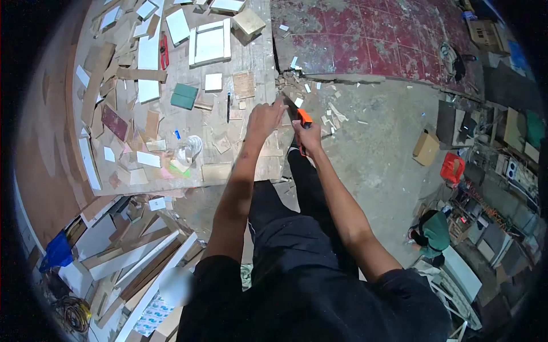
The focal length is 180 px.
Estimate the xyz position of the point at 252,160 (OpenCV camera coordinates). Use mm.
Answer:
(-81, -44, 452)

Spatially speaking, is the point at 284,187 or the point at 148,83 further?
the point at 284,187

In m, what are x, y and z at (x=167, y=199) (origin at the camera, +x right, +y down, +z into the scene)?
(-1.116, 0.213, 1.412)

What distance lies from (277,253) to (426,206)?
7.755 ft

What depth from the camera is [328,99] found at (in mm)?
1187

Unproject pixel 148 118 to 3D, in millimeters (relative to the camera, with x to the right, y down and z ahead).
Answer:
(-495, -214, 478)

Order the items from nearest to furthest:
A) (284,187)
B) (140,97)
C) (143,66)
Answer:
(143,66), (140,97), (284,187)

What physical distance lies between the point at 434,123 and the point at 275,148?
5.946 feet

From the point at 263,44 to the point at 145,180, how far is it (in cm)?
69.3

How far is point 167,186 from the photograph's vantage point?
61.0cm

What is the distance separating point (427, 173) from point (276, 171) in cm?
193.5

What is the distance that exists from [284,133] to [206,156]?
0.808 meters

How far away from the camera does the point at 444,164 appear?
1.485 metres

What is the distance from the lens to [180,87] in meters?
0.447

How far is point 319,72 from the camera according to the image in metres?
0.987

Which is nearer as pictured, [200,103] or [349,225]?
[349,225]

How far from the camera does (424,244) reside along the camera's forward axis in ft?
5.347

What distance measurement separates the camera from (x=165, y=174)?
0.590m

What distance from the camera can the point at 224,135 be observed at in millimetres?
553

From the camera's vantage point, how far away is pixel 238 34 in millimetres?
405

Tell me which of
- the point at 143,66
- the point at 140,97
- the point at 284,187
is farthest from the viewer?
the point at 284,187

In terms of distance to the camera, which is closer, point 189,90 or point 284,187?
point 189,90

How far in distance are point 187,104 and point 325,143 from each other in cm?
107.3
